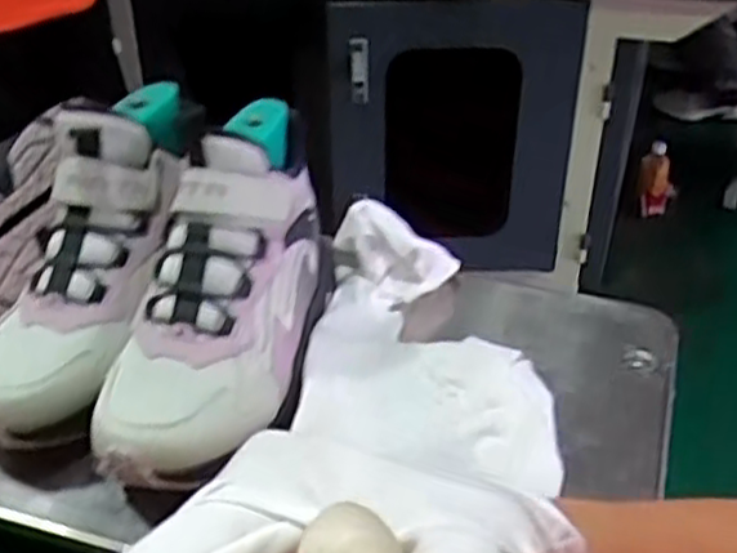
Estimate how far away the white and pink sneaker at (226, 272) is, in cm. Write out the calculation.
Edge pixels: (289, 106), (145, 488)
True size across the view ≈ 22.5 cm
Apparent size = √((289 − 145)² + (488 − 106)²) = 408 px
Focal length ≈ 910 px
Depth = focal length × true size ÷ apparent size = 910 × 22.5 ÷ 408 = 50.2 cm
